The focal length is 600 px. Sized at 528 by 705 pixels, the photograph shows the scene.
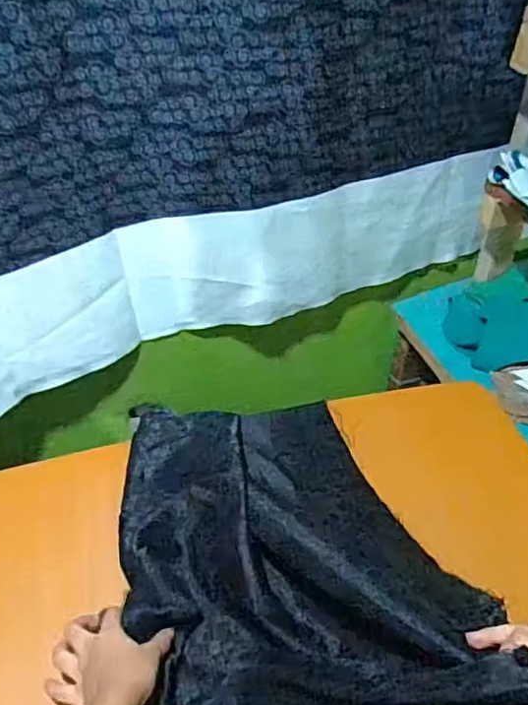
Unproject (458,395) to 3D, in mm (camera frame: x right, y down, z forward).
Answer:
(269, 59, 820)

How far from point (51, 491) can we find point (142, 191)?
43.0 centimetres

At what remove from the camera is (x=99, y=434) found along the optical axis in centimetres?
118.7

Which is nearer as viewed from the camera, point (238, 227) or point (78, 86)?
point (78, 86)

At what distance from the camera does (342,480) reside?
2.328 ft

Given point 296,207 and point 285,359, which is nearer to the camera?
point 296,207

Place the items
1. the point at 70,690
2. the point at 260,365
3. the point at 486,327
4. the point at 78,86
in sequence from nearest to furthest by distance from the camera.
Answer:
the point at 70,690
the point at 78,86
the point at 486,327
the point at 260,365

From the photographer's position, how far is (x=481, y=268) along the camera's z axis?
117.4cm

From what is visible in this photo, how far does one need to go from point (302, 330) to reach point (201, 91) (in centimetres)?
56.7

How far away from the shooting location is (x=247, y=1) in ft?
2.449

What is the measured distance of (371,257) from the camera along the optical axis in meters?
1.125

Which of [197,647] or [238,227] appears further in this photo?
[238,227]

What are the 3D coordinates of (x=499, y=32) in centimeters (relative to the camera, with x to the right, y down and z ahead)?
(35.5, -47.9, 90.9)

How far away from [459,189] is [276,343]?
0.458 meters

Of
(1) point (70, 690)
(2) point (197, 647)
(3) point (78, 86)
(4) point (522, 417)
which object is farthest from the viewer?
(4) point (522, 417)

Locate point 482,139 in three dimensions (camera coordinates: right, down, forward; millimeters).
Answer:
(368, -358, 1013)

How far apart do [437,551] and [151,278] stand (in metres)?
0.595

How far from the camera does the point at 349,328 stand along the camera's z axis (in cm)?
128.6

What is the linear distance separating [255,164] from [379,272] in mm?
394

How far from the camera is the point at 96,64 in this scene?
742 millimetres

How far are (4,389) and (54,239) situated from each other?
0.860 ft

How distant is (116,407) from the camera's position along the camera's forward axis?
3.847ft

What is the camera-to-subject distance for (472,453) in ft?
2.565
